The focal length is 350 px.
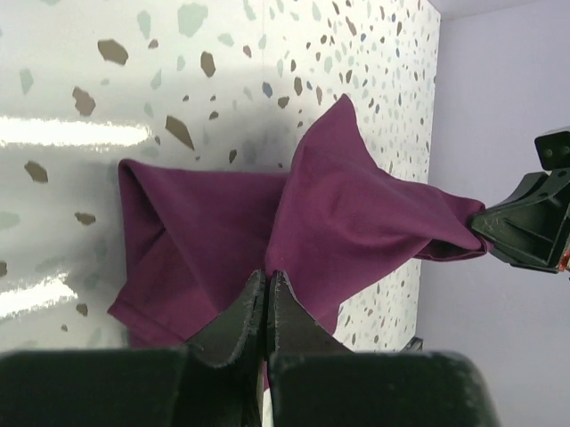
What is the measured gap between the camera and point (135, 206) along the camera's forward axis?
0.236 metres

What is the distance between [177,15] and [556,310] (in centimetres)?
81.6

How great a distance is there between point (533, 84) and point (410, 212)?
0.601 meters

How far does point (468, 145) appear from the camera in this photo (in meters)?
0.730

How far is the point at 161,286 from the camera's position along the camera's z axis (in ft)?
0.816

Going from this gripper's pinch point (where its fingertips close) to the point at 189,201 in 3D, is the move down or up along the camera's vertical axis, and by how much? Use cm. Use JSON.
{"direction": "up", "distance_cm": 3.4}

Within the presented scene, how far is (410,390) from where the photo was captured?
0.031 metres

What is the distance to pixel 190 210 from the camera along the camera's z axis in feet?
0.747

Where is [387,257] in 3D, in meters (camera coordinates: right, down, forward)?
(0.068, 0.029, 0.245)

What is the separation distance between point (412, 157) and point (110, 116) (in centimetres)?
56.9

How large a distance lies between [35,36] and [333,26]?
12.46 inches

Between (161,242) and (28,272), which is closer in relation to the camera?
(28,272)

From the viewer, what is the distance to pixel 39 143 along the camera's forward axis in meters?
0.195

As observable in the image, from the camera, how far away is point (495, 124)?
27.39 inches

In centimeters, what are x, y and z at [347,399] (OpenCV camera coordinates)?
(0.5, 1.6, 3.1)

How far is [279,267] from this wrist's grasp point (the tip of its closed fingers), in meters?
0.019

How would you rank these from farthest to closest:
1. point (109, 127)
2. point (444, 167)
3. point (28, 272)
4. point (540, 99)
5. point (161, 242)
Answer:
point (444, 167) > point (540, 99) > point (161, 242) > point (109, 127) > point (28, 272)

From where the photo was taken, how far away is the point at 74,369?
3.2 cm

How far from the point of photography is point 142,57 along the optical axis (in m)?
0.234

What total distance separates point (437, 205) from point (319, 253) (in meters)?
0.128

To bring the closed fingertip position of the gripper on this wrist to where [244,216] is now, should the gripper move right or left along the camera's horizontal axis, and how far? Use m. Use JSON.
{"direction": "left", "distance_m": 0.024}

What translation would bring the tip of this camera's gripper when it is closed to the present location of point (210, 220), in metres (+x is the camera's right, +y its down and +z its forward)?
(-0.045, -0.022, 0.081)

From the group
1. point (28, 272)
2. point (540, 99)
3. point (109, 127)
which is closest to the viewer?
point (28, 272)

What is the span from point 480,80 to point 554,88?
12.7 cm

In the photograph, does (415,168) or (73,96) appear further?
(415,168)

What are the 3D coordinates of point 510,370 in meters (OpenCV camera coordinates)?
(0.478, 0.335, 0.746)

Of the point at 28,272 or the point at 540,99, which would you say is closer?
the point at 28,272
